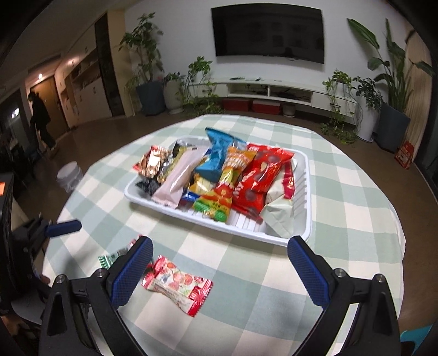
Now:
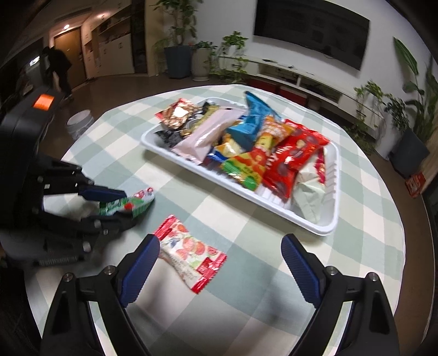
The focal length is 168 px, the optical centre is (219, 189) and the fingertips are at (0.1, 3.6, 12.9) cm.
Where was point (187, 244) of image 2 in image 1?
[176, 277]
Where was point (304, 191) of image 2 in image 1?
[271, 211]
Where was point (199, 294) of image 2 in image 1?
[195, 317]
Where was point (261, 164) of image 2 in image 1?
[227, 197]
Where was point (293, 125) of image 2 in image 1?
[255, 149]
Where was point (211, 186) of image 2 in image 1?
[190, 224]
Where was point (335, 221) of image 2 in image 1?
[308, 229]
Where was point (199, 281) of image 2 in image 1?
[192, 306]
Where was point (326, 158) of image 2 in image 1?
[297, 169]
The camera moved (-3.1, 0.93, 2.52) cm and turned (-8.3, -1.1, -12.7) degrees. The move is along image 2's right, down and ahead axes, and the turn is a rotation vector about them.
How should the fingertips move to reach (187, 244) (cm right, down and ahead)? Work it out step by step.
In image 1: (176, 277)
Lens distortion: too large to triangulate
Depth ≈ 15.0 cm
Right of the camera ≈ -3.0 cm
Down from the camera ≈ 5.2 cm
Offset = (right, down, depth) - fingertips = (-3.0, 5.2, 15.0) - (0.1, 3.6, 12.9) = (-3.1, 1.6, 2.1) cm
Between the fingers? no
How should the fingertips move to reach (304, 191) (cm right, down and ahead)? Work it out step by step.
In image 1: (271, 211)
Lens distortion: too large to triangulate
Depth ≈ 16.3 cm
Right of the camera ≈ 9.1 cm
Down from the camera ≈ 0.3 cm
Offset = (right, down, depth) - fingertips = (9.1, 0.3, 16.3) - (0.1, 3.6, 12.9) = (9.0, -3.3, 3.4) cm
Between the fingers? no
